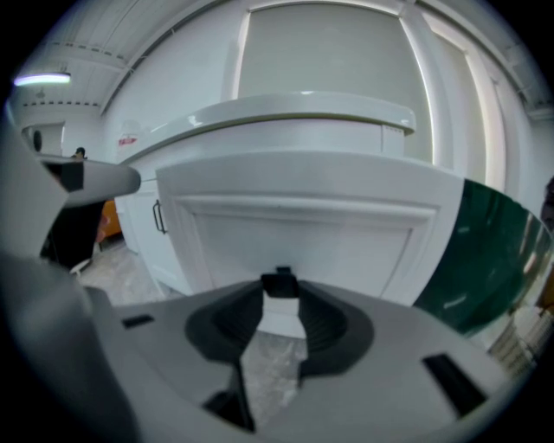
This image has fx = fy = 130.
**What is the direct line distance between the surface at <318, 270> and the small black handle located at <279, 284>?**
3.7 centimeters

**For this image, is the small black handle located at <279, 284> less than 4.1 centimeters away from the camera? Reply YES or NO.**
NO

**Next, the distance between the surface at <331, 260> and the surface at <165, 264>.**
63.2 centimeters

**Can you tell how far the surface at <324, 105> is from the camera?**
17.6 centimeters

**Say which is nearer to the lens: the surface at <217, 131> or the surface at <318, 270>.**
the surface at <318, 270>

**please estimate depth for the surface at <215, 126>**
22.6 centimeters

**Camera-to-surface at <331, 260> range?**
10.3 centimeters

